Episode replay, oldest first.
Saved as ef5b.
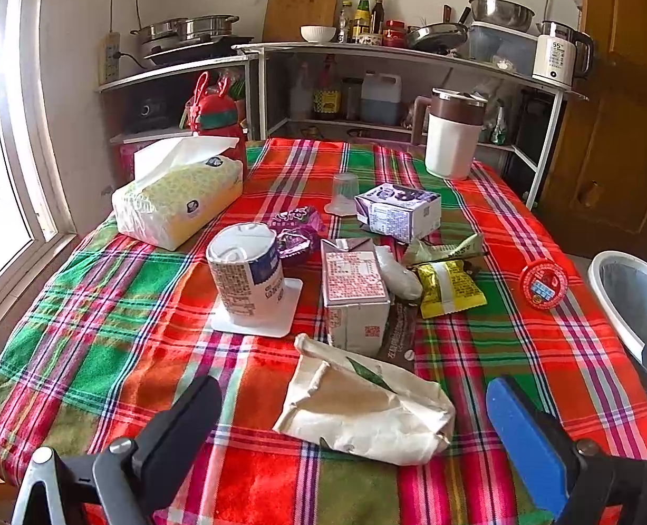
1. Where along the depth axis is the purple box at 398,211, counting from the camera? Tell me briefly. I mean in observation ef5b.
That's 28.5 cm.
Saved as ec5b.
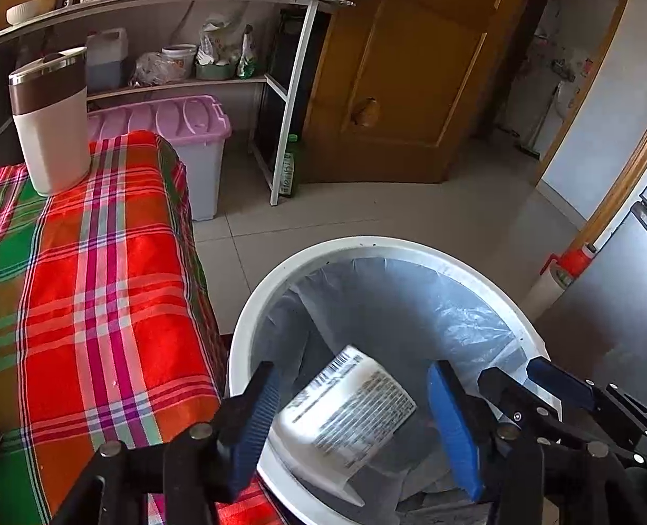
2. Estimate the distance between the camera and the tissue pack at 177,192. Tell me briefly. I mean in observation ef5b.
30.8 cm, roughly.
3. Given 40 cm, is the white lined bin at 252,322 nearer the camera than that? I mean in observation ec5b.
Yes
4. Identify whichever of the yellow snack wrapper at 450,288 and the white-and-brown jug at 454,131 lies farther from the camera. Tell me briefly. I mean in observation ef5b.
I'd go with the white-and-brown jug.
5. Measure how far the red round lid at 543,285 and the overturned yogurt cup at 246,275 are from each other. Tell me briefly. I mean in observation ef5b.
About 24.2 cm apart.
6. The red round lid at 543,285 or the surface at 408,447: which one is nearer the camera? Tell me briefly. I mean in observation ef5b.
the surface at 408,447
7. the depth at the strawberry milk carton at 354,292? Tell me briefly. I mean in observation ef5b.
Somewhere near 18.7 cm.
